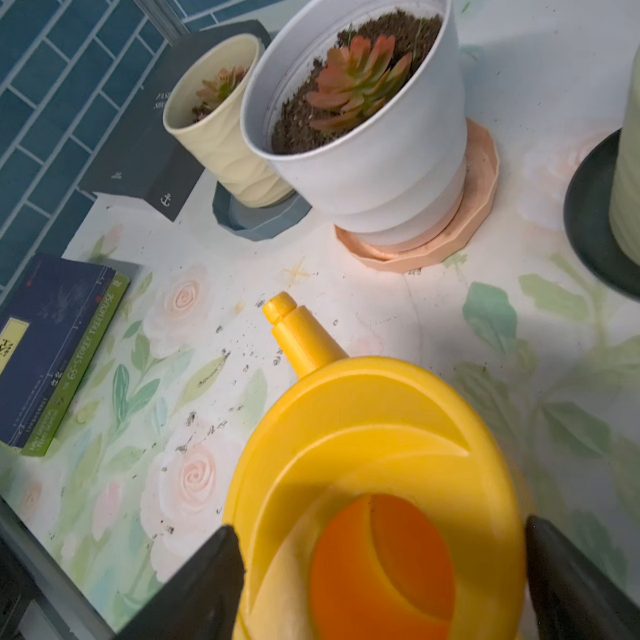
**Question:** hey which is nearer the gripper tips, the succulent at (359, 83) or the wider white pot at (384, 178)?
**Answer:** The nearer one: the wider white pot.

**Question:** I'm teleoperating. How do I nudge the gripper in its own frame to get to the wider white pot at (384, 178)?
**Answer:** Shift 0.5 cm right, 7.0 cm up and 14.6 cm forward.

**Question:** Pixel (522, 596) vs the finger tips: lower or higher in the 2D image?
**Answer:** In the 2D image, pixel (522, 596) appears lower than the finger tips.

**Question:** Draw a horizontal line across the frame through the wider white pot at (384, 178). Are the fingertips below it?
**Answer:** Yes.

